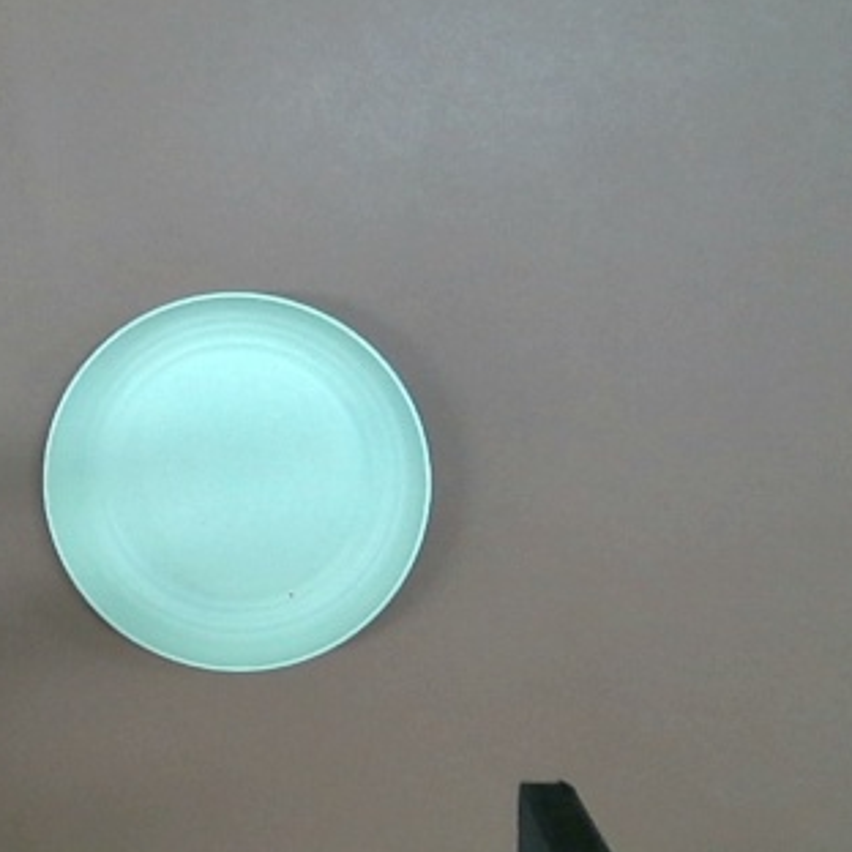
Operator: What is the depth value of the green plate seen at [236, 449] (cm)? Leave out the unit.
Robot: 62.6
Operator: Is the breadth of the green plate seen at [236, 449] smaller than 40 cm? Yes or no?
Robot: Yes.
